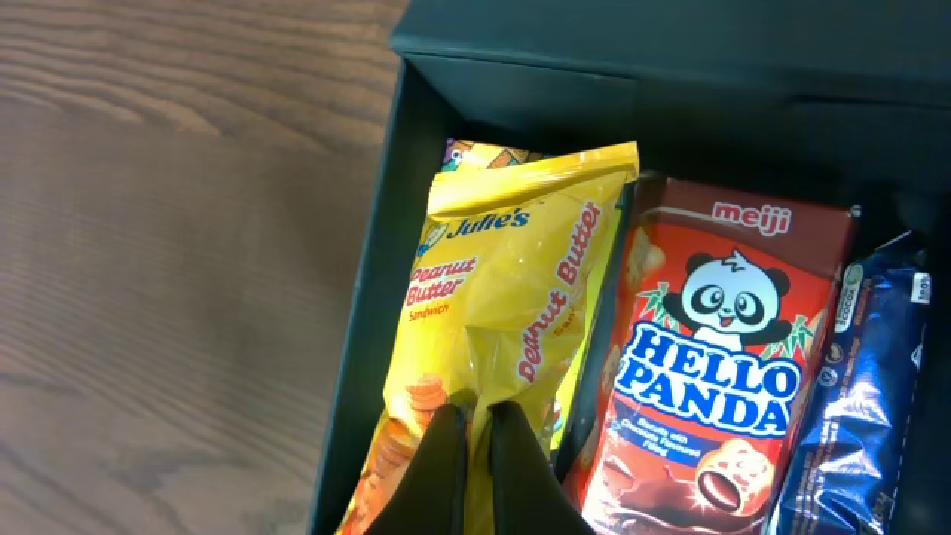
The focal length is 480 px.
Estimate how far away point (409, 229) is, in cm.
18.6
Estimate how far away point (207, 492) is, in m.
0.283
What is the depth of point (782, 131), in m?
0.149
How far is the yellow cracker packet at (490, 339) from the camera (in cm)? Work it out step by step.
True size ≈ 4.0 cm
Edges: (403, 311), (568, 364)
Size in the image = √((568 - 403)² + (364 - 311)²) = 173 px
Distance from the camera = focal length × true size / size in the image = 480 × 4.0 / 173 = 11.1 cm
